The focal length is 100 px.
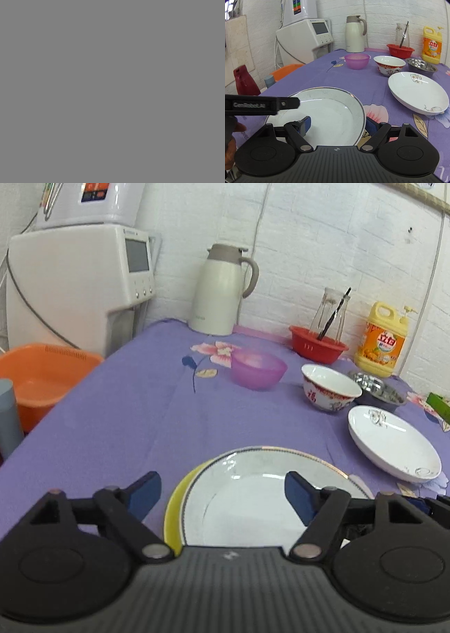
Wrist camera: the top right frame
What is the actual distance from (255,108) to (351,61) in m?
0.331

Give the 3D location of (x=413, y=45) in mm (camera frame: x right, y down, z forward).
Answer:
(531, -323, 540)

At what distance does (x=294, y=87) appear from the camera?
12.20 inches

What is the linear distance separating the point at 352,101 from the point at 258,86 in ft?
3.086

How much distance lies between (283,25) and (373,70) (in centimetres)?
82.3

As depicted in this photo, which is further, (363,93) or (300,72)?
(300,72)

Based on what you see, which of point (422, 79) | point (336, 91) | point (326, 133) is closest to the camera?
point (326, 133)

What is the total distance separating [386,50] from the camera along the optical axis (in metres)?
0.639

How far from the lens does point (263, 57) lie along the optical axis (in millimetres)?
735

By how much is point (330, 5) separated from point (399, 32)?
1.887 ft

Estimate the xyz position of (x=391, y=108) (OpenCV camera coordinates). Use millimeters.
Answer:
(112, 36, 196)

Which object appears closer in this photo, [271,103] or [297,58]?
[271,103]

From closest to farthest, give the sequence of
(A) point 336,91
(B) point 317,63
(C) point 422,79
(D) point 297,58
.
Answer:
(A) point 336,91 → (C) point 422,79 → (B) point 317,63 → (D) point 297,58

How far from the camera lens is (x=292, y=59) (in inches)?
31.14

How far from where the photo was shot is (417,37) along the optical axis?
0.493 m

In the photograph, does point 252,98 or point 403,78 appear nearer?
point 252,98

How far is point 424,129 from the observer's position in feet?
0.445

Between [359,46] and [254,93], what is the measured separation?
67.2 cm

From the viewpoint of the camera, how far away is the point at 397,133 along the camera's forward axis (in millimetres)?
78

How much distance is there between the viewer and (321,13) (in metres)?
0.698

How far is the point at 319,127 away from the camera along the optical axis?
0.140 metres

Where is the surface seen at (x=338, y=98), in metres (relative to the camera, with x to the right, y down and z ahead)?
(0.001, 0.012, 0.170)

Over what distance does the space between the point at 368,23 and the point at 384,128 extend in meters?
0.764
